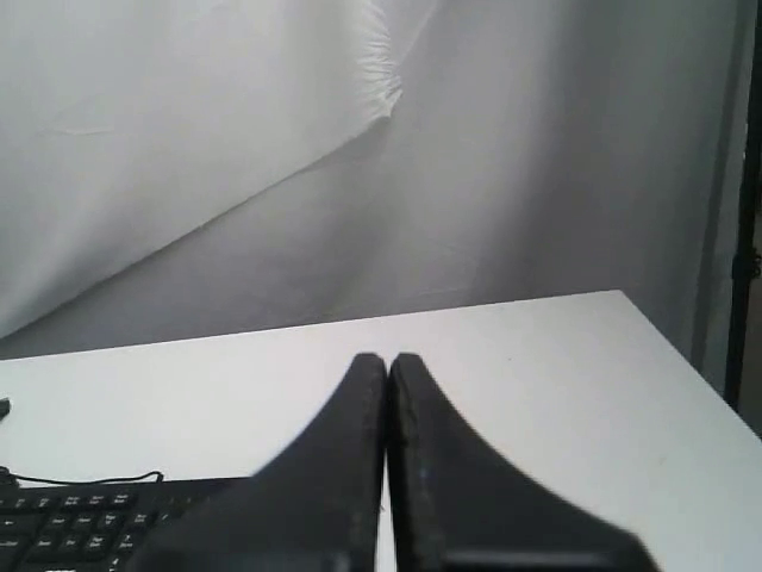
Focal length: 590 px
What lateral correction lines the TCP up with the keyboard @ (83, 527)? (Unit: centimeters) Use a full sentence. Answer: I need to move sideways to line up with the keyboard @ (83, 527), and the move is 19.5 cm left.
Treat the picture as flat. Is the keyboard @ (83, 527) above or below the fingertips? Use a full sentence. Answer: The keyboard @ (83, 527) appears below the fingertips in the picture.
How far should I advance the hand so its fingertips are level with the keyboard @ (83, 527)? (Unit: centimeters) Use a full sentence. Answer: Measured along the approach axis, the fingertips are short of the keyboard @ (83, 527) by 20.8 cm.
